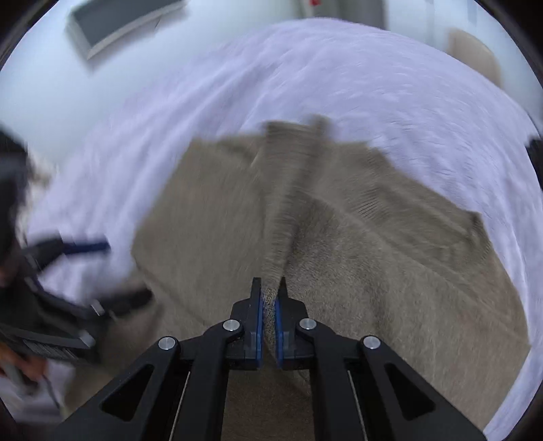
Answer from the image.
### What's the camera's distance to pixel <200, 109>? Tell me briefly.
Somewhere near 0.249 meters.

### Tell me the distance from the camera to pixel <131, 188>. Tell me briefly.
About 0.214 meters from the camera.

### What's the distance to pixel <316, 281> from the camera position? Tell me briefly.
Looks like 0.139 meters.

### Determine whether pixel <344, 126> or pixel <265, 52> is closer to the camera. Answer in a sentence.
That's pixel <344, 126>.

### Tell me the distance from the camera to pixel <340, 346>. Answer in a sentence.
That's 0.065 meters.

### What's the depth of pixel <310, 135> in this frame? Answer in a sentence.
The camera is 0.187 meters from pixel <310, 135>.

